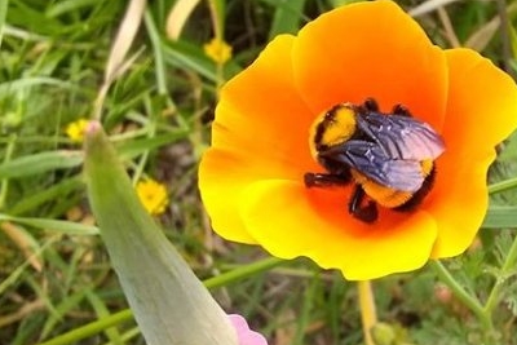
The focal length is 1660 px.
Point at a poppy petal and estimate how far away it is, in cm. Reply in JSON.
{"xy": [469, 145], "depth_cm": 27.2}
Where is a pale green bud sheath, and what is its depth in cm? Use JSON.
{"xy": [157, 277], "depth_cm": 22.8}
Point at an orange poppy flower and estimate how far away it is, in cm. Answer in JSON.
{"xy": [336, 78], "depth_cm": 28.5}
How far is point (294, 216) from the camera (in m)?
0.274
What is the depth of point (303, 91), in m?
0.284
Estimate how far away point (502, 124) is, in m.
0.266
